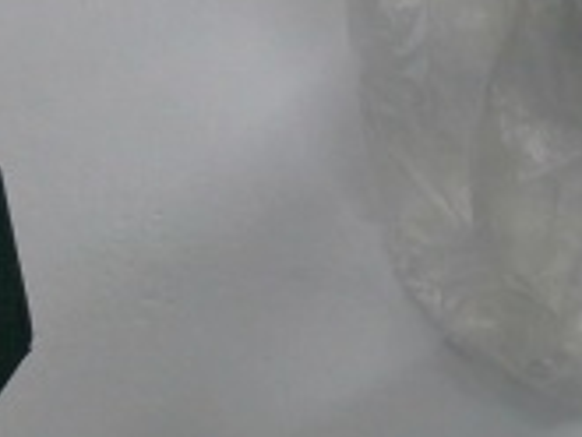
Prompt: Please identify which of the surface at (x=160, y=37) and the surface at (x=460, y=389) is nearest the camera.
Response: the surface at (x=460, y=389)

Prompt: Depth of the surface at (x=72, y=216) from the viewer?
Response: 21.6 cm

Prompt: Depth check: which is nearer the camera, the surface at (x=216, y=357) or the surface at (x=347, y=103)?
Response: the surface at (x=216, y=357)

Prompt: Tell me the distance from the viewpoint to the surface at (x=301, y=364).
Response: 18.9 cm

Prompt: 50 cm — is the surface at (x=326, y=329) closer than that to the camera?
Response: yes

